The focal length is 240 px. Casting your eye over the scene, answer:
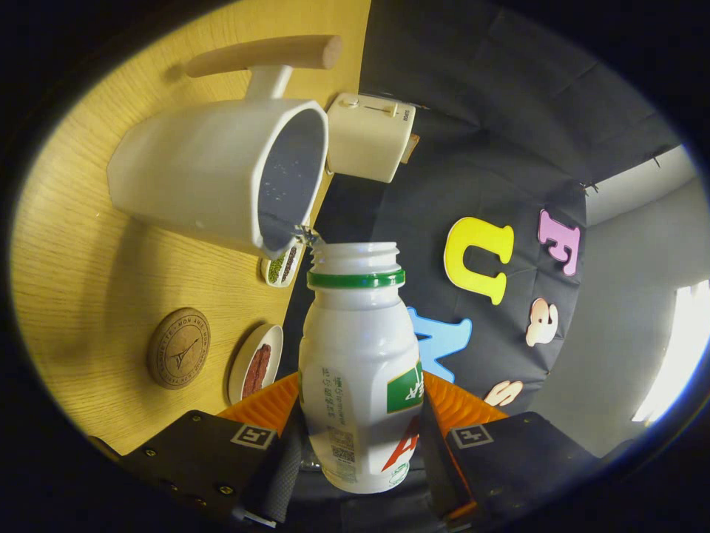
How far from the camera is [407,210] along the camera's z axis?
80.2 cm

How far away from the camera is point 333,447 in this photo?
8.8cm

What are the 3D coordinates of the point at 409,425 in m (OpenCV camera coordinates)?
(0.025, 0.086, 0.089)

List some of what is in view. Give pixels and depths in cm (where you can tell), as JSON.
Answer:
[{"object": "white bottle", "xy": [360, 371], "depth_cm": 8.3}, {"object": "desk", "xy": [78, 295]}, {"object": "cup", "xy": [220, 175], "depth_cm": 6.4}]

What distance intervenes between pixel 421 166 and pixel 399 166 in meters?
0.09

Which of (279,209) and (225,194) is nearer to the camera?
(225,194)

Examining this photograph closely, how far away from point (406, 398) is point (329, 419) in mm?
36

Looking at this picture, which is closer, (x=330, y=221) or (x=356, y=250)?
(x=356, y=250)

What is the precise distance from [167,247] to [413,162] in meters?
0.89

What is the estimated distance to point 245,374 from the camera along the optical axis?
11.43 inches

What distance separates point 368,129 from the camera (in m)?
0.37

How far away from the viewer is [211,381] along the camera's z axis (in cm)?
25.3

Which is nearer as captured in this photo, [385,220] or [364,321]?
[364,321]

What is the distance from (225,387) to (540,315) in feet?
3.72

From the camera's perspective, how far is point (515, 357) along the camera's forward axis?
2.559 ft

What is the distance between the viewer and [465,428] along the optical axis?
0.209 ft

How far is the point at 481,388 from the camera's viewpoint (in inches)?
29.79

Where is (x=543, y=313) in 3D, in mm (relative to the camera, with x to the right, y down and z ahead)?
(831, 229, 812)
